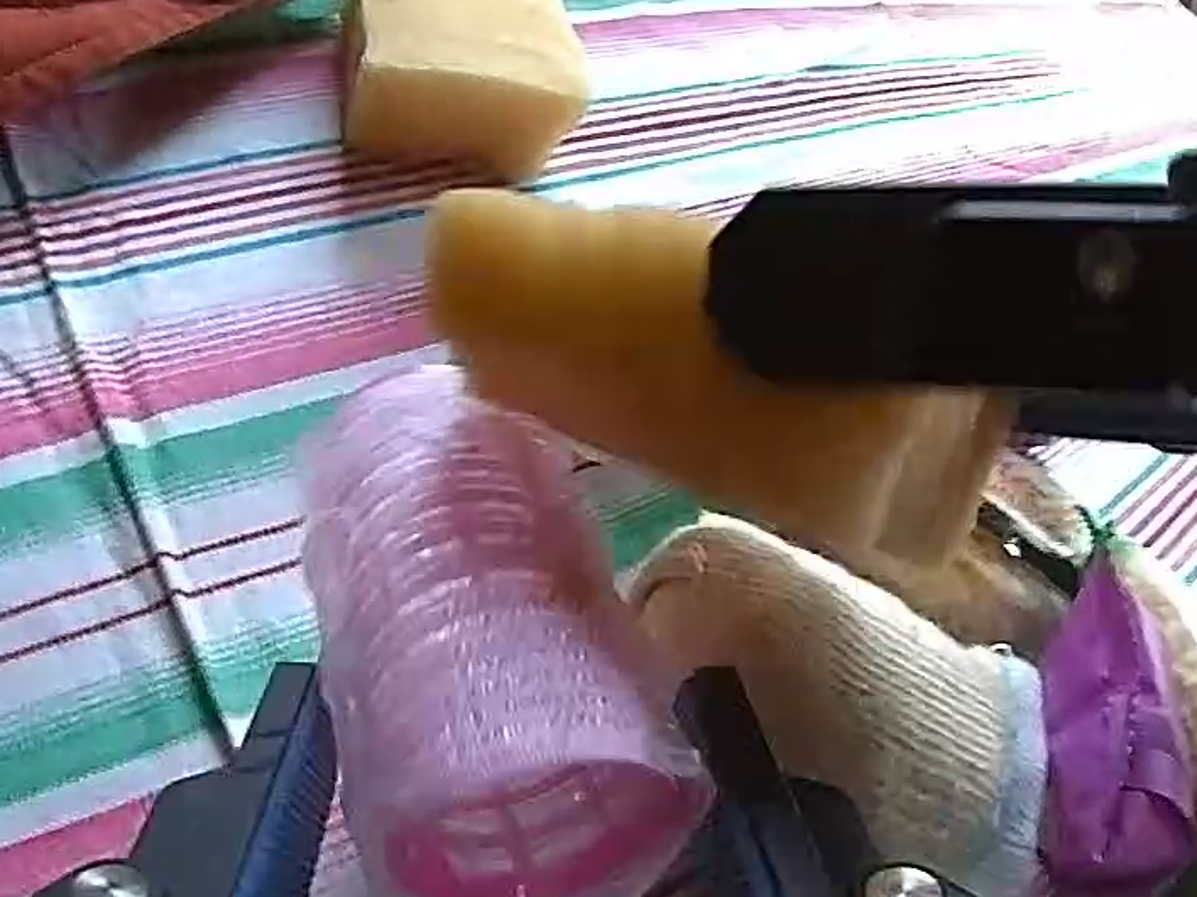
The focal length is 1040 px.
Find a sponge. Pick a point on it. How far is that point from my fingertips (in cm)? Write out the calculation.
Where the fingertips would meet: at (497, 688), depth ≈ 13.1 cm
Sponge: at (464, 56), depth ≈ 24.2 cm
Ahead = object depth - fingertip depth = 24.2 - 13.1 = 11.1 cm
Right of the fingertips ≈ -0.8 cm
Down from the fingertips ≈ -12.3 cm
Straight-line distance = √(ahead² + right² + down²) = √(11.1² + (-0.8)² + (-12.3)²) = 16.6 cm
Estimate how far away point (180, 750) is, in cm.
15.6
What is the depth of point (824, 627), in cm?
14.9
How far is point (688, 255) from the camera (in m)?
0.104
